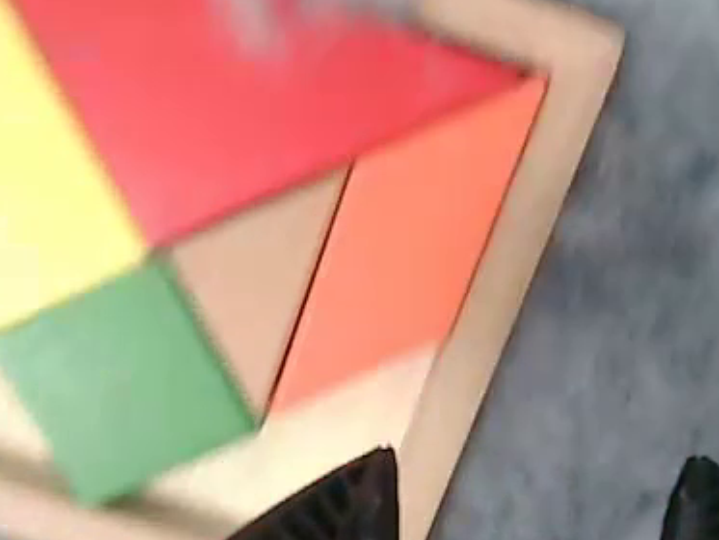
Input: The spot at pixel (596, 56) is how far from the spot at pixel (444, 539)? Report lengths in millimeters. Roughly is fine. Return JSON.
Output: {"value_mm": 94}
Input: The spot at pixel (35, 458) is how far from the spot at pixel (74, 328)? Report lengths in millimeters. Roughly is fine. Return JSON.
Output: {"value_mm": 30}
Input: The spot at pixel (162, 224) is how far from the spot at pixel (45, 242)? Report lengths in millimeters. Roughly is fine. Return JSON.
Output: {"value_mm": 20}
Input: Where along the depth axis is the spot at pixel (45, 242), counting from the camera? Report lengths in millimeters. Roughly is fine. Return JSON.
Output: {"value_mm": 153}
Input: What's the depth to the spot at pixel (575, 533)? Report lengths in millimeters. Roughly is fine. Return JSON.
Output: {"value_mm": 164}
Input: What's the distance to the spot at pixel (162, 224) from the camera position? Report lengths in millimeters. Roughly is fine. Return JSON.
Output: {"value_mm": 151}
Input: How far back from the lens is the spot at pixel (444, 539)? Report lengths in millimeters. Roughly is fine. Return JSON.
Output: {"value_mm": 166}
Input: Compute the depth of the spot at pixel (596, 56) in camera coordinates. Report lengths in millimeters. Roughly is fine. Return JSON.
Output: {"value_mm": 142}
